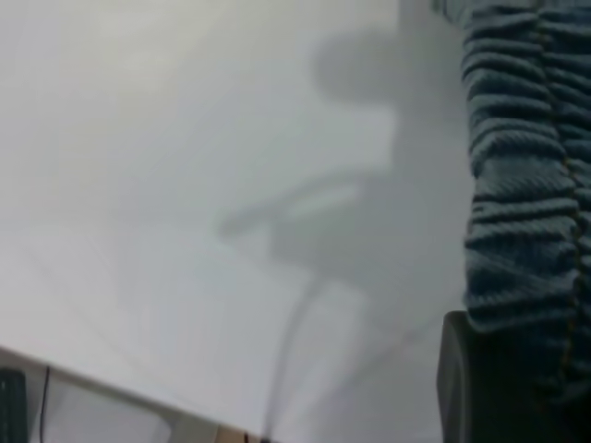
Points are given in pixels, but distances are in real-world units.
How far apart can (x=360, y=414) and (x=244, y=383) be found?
0.223ft

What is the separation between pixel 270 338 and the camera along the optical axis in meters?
0.317

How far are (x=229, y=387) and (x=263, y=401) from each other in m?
0.021

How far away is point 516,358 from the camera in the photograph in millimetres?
121

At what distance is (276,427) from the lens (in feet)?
1.077

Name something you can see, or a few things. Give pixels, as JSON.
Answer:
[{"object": "ruched waistband", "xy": [522, 185]}]

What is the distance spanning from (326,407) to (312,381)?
1.7cm

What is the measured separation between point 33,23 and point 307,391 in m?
0.250

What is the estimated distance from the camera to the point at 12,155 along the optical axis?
12.56 inches

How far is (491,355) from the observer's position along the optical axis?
10.4 cm

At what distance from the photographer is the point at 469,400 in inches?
3.57

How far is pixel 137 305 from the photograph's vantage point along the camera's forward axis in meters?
0.327

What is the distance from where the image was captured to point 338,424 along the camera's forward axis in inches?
12.60

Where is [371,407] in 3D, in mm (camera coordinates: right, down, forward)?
(39, 100, 315)

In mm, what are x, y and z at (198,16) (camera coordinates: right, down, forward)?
(-52, -108, 289)
